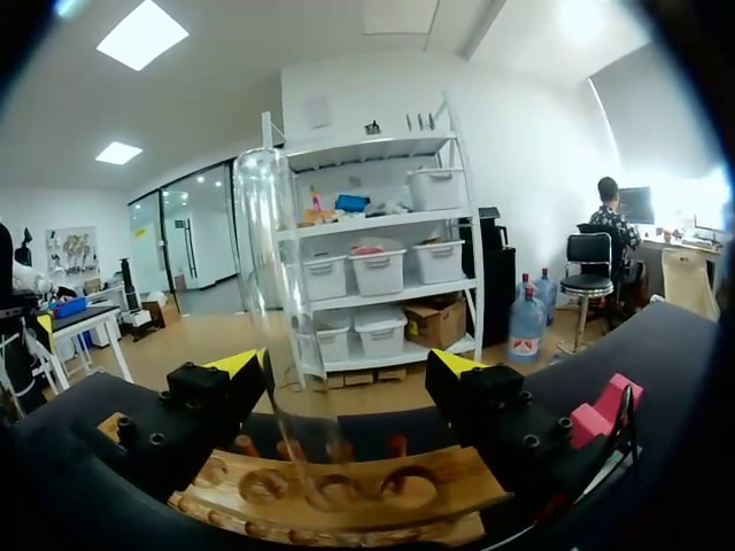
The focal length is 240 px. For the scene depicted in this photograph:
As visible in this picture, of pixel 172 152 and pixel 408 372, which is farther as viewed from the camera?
pixel 172 152

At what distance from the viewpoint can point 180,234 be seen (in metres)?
3.407

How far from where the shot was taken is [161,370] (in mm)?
1604

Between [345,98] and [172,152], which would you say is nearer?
[345,98]

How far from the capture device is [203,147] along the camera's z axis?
2893 millimetres

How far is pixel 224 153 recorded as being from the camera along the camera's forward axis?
2.927 meters

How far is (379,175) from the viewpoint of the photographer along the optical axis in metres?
1.704

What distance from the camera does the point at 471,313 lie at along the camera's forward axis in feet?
4.785

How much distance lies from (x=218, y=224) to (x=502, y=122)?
3.857 meters

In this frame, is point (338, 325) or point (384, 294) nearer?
point (384, 294)

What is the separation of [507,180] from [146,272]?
5.478 m

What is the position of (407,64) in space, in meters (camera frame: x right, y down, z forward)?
(0.468, -1.716, 1.489)

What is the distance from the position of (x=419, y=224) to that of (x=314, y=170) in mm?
888

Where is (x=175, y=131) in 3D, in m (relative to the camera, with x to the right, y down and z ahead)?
(-2.341, -1.795, 2.196)

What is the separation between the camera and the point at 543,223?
5.288 feet

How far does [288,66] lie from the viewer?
1.566 meters

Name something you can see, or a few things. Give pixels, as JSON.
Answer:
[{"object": "wooden rack", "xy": [345, 493]}, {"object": "clear test tube", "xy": [276, 277]}]

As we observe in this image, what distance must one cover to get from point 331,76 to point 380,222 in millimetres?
1427
